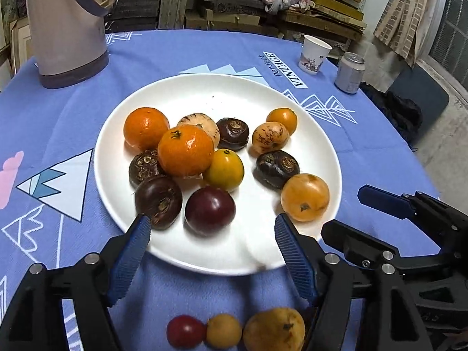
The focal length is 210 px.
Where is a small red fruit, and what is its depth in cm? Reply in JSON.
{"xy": [185, 331], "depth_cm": 10.7}
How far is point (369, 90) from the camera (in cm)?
97.8
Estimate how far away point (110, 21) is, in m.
0.984
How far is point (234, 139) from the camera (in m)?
0.224
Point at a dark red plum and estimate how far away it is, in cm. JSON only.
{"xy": [209, 216], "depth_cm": 15.0}
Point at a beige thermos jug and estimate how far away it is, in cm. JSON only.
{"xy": [68, 13], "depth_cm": 21.4}
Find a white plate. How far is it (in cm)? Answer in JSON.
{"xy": [178, 92], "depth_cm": 27.3}
